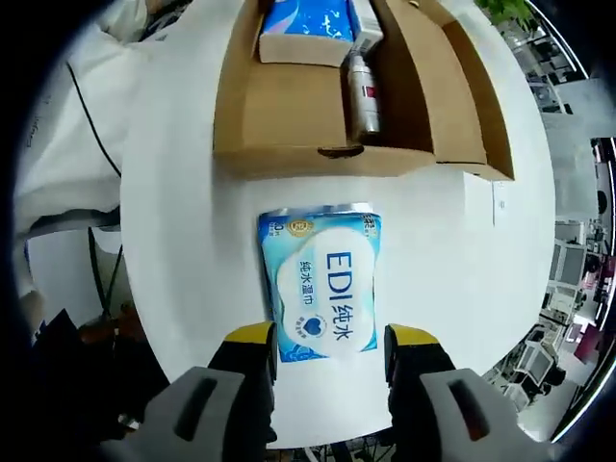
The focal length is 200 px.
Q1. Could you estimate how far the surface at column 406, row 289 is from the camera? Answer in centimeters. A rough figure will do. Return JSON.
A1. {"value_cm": 24}

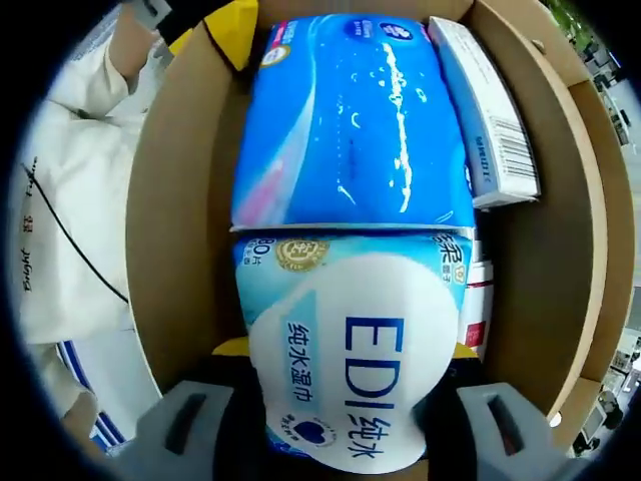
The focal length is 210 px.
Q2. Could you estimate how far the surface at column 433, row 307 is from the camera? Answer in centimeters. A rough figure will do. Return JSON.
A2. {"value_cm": 6}

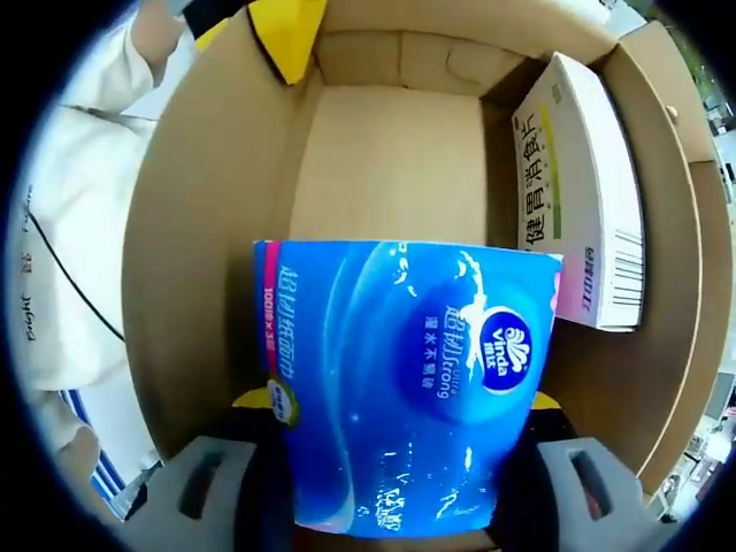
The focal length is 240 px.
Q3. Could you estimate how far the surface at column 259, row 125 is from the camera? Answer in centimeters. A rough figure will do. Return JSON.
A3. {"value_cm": 7}

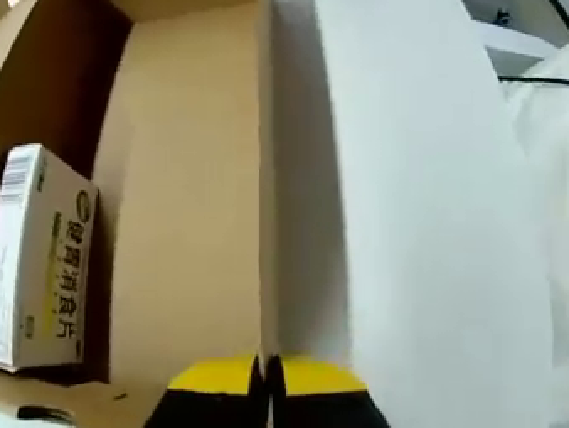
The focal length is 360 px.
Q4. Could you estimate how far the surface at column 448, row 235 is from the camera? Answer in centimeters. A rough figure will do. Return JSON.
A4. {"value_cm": 19}

